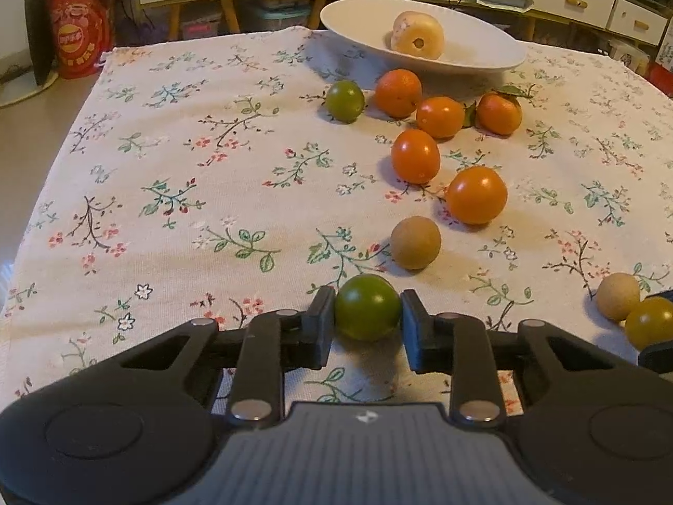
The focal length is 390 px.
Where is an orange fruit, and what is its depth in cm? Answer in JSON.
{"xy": [477, 193], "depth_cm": 20.9}
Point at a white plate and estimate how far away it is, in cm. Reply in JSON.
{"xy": [477, 48], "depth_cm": 39.1}
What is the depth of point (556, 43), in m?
1.470
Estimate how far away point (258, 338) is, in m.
0.089
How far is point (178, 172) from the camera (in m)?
0.220
